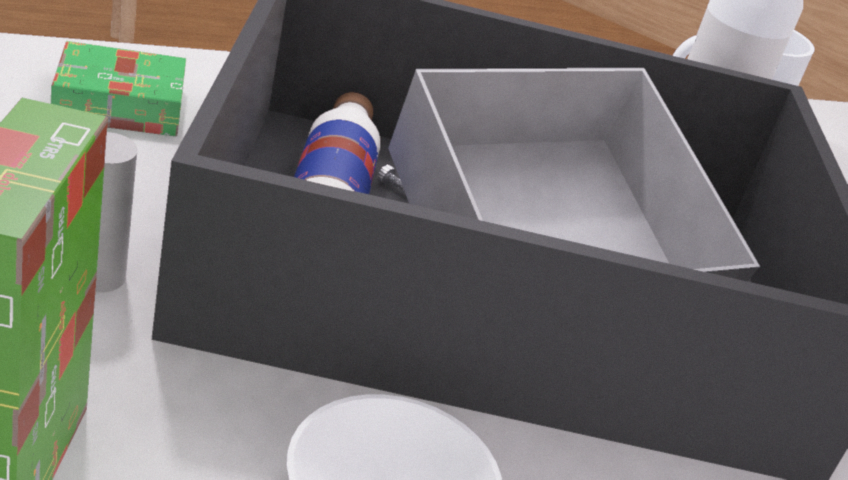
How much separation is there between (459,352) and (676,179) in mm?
228

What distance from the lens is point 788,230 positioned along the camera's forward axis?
77.7 centimetres

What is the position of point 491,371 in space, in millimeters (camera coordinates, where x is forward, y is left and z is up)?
(632, -38, -74)

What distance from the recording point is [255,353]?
2.092 feet

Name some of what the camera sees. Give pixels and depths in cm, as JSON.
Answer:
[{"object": "box", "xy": [121, 86], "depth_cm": 80.5}]

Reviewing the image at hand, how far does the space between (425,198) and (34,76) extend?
1.094 feet

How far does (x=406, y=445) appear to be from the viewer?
598mm

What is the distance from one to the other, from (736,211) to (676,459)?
30.3cm

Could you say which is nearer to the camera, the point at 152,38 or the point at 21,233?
the point at 21,233

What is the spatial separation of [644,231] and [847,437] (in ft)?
0.690

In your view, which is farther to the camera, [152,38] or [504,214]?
[152,38]

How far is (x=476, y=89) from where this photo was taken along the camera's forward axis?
0.754 meters

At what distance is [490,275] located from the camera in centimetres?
59.6

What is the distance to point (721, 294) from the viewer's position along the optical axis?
0.591 metres

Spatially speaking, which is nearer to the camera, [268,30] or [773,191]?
[268,30]

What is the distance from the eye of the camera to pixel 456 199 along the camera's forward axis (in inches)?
26.80

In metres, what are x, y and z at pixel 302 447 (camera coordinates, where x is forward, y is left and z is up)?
(0.562, 0.061, -0.104)

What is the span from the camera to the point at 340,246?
593 millimetres
